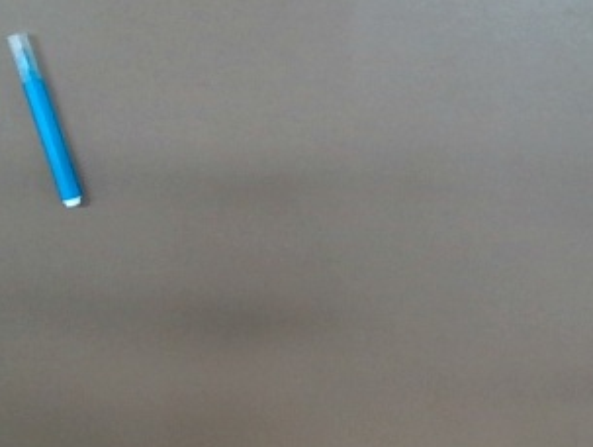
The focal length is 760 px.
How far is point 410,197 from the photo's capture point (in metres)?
0.588

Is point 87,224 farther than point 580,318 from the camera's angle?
Yes

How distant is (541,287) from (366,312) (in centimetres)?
14.0

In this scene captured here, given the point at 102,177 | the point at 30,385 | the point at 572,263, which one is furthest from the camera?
the point at 30,385

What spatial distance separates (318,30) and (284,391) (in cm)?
29.0

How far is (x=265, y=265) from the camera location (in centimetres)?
61.6

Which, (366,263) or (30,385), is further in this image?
(30,385)

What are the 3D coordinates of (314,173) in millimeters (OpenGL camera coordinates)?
(14, 37, -594)

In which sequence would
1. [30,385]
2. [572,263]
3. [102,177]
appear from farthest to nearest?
[30,385], [102,177], [572,263]

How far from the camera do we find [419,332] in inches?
23.97

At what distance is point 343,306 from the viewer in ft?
2.013

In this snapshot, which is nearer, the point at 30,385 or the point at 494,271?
the point at 494,271

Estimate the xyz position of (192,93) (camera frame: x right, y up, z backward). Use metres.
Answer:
(-0.077, 0.097, -0.595)

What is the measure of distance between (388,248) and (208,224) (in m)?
0.145

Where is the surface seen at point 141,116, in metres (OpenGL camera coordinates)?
(-0.118, 0.080, -0.604)

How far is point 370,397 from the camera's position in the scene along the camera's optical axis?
626mm

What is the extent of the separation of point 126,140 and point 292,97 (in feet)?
0.443

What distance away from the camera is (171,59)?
1.942 feet

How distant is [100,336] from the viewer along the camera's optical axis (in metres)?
0.649

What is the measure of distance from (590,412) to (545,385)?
46 millimetres

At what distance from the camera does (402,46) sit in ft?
1.857

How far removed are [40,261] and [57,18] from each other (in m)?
0.192

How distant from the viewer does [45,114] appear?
1.980 feet
